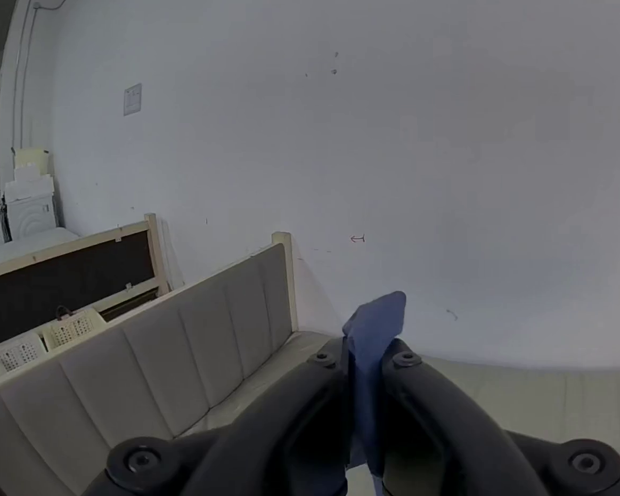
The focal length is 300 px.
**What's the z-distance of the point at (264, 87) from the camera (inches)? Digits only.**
38.6

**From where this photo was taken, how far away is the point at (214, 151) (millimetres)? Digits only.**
1183

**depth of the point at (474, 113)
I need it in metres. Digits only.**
0.676

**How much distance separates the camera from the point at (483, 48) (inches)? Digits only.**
23.5

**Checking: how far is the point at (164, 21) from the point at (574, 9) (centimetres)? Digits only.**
176.4

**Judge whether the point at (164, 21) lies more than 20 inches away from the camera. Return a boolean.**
True

